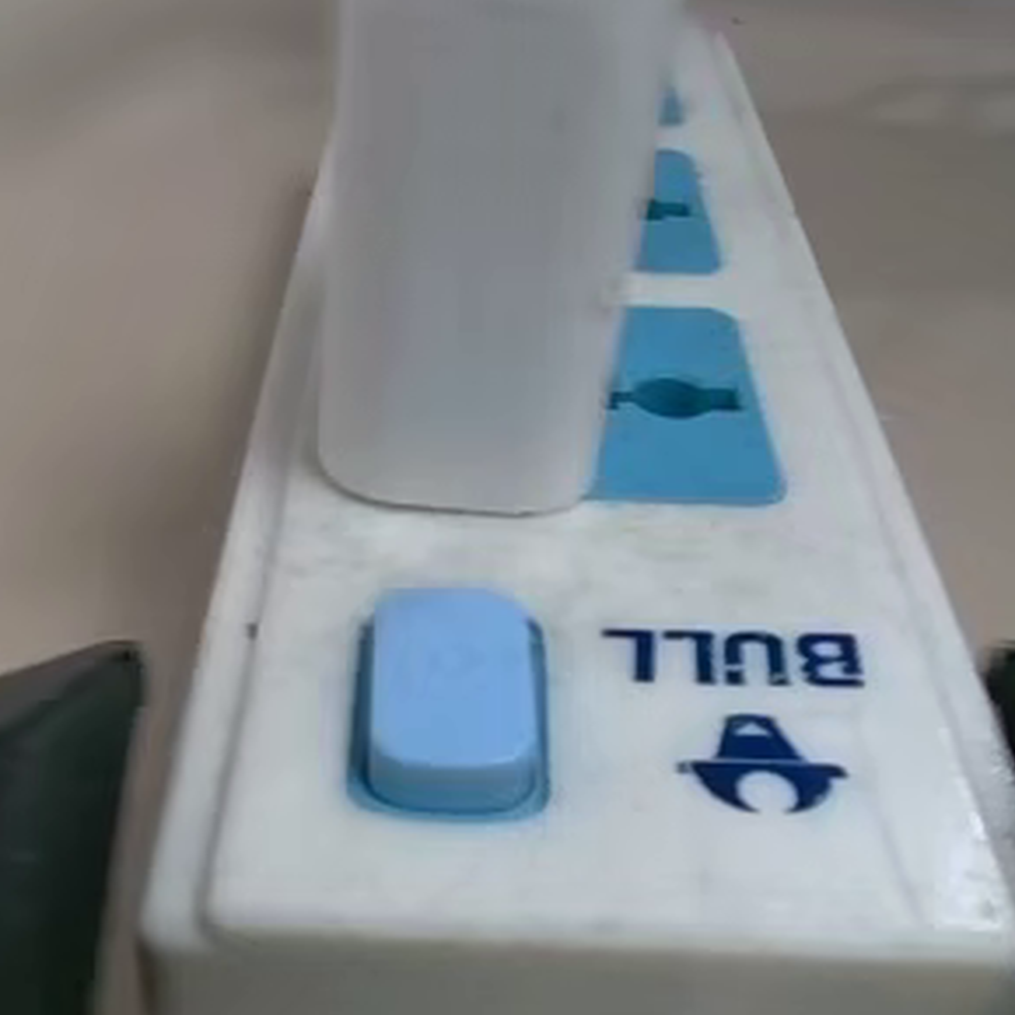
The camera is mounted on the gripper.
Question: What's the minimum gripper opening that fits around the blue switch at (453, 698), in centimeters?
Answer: 1.3 cm

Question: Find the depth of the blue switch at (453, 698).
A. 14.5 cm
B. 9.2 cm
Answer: B.

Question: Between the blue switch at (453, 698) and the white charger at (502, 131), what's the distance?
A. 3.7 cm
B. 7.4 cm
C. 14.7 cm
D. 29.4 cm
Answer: A.

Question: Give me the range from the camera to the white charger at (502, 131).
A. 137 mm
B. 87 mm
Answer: B.

